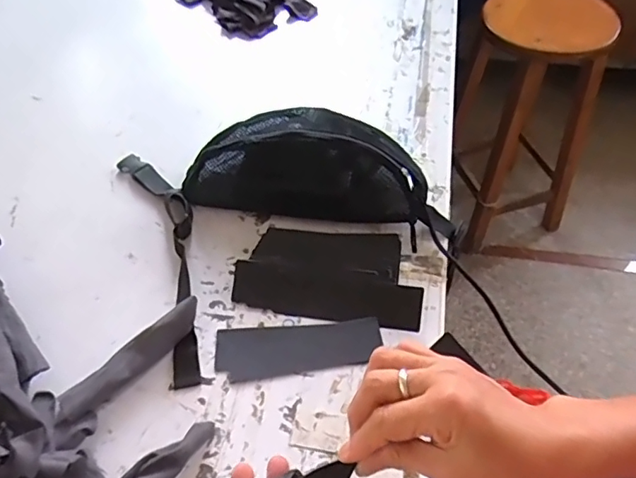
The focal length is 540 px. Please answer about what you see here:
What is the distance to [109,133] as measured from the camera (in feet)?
2.48

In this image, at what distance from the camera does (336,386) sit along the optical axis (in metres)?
0.51

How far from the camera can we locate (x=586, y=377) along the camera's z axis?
1332 mm

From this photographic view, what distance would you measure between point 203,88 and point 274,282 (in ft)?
1.22

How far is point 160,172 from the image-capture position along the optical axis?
69.6 centimetres

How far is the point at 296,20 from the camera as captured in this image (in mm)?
899

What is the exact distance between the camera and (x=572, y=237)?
154.3 centimetres

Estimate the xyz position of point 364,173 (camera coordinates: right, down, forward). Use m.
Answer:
(0.052, -0.072, 0.597)

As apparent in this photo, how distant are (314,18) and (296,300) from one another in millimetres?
550

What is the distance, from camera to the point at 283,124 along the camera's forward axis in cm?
65.1

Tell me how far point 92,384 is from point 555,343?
1204 mm

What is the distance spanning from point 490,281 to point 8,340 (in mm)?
1231

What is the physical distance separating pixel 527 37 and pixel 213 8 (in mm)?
782

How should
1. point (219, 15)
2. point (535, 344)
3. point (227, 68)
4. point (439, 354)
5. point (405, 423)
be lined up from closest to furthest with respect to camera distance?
point (405, 423) → point (439, 354) → point (227, 68) → point (219, 15) → point (535, 344)

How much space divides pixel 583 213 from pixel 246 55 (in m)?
1.19

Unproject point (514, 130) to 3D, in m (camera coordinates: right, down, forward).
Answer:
(0.563, -0.310, 1.546)

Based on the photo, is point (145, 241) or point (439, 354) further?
point (145, 241)

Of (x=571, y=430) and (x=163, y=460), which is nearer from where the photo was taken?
(x=571, y=430)

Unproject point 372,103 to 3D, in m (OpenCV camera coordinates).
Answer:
(0.077, -0.193, 0.770)

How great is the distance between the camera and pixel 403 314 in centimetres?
53.7

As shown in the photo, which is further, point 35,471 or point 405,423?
point 35,471

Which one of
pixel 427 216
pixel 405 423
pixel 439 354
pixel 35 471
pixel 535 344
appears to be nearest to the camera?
pixel 405 423

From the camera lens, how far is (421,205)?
59.8 centimetres
